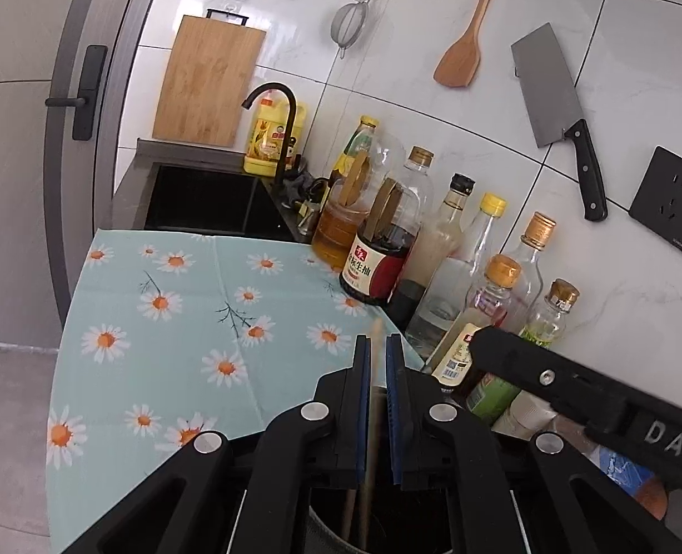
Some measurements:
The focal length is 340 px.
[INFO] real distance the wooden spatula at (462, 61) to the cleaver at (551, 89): 19.5 cm.
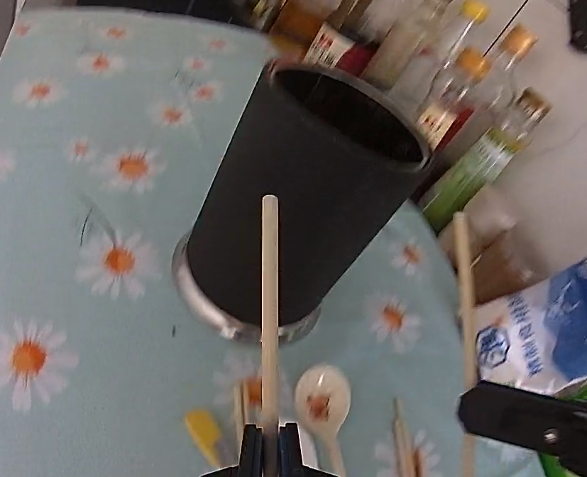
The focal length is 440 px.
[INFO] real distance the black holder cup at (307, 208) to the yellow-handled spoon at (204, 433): 14.1 cm.
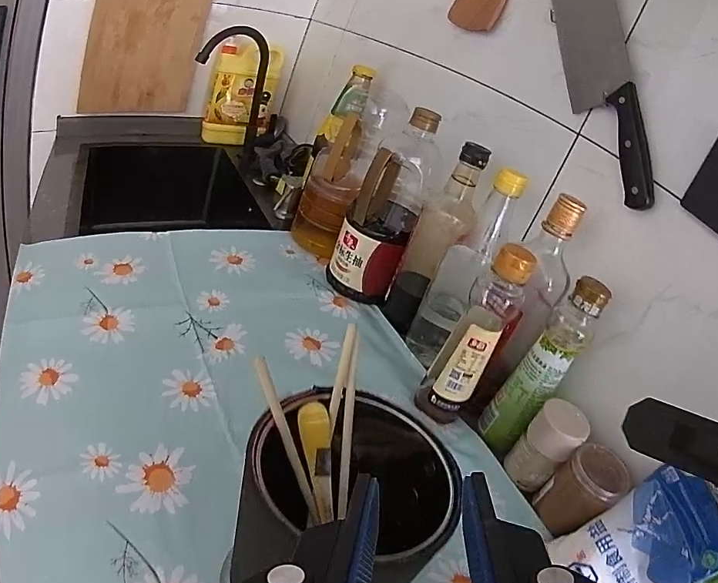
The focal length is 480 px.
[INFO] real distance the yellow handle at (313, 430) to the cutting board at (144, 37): 95.3 cm.
